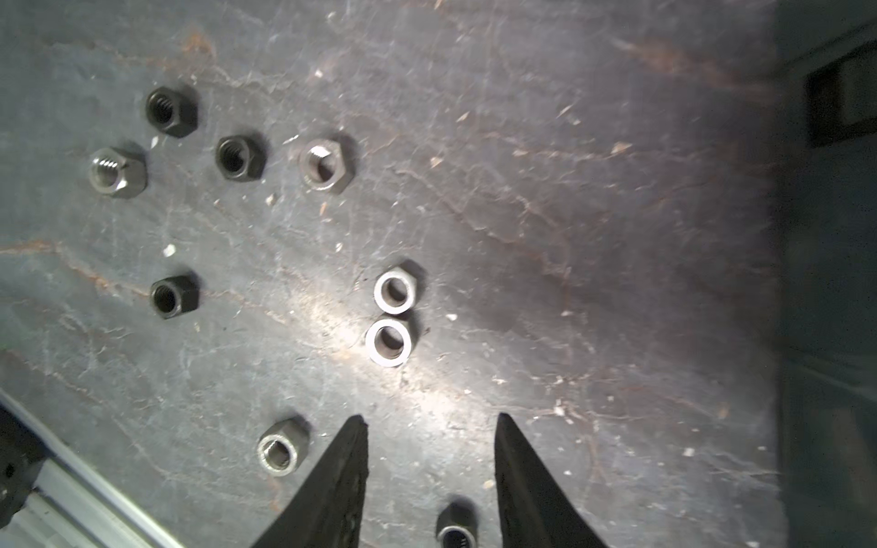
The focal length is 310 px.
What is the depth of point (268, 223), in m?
0.174
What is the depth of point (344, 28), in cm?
16.0
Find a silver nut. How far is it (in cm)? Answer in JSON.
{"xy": [117, 172], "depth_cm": 17.9}
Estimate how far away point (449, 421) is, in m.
0.169
